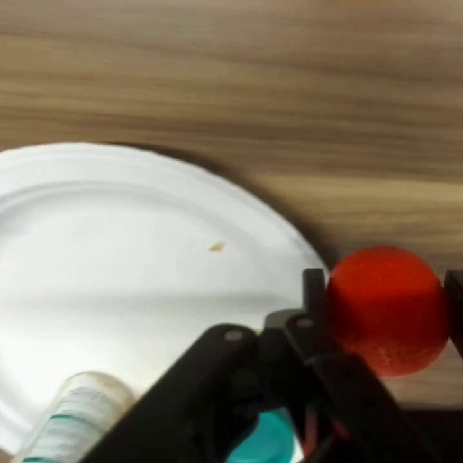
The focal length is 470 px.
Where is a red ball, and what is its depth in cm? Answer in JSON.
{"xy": [386, 293], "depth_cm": 15.1}
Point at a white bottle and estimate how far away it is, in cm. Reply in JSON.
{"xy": [94, 399], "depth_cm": 24.5}
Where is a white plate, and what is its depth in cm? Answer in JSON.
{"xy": [83, 249], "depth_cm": 22.2}
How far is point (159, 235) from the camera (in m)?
0.217
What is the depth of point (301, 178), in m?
0.204
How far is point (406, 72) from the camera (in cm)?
18.3
